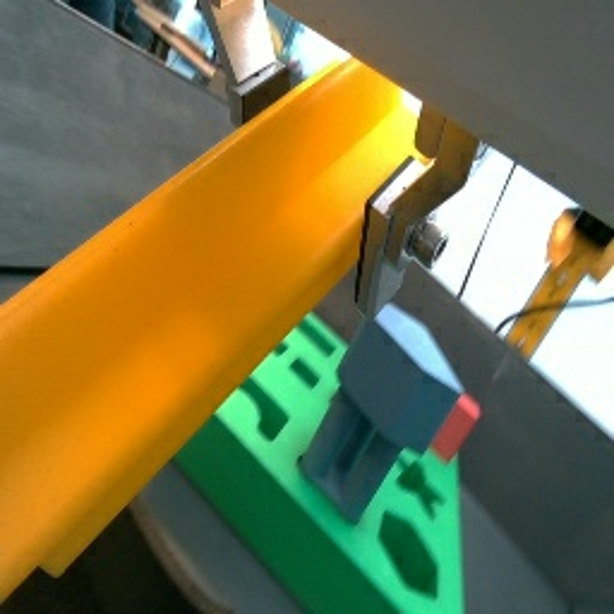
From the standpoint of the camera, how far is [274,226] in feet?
0.373

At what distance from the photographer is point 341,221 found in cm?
12.0

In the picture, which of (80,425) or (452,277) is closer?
(80,425)

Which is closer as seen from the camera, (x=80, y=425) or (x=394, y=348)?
(x=80, y=425)

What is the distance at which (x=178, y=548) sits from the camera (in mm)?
234

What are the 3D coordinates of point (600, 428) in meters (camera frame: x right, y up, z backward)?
(0.350, -0.106, -0.431)

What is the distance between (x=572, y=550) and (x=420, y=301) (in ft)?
0.919

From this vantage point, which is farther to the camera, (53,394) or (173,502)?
(173,502)

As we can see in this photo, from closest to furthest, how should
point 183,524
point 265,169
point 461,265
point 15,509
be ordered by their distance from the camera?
1. point 15,509
2. point 265,169
3. point 183,524
4. point 461,265

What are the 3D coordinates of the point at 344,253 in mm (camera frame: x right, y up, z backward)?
(14, 13, -122)

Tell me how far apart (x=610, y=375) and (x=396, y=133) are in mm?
1316

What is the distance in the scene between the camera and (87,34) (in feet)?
1.283

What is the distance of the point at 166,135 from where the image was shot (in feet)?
1.514

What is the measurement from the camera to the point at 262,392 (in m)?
0.306

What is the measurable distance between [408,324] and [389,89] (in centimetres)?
14.0

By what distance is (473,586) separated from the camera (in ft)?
1.190

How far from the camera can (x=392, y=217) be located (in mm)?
105

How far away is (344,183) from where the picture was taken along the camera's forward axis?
0.408 feet

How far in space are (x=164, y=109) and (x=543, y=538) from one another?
604mm

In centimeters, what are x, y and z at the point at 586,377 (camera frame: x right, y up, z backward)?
(85.1, -15.8, -110.0)

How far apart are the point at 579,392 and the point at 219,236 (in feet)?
4.317

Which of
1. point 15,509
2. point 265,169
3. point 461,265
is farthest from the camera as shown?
point 461,265

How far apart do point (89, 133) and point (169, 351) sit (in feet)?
1.189
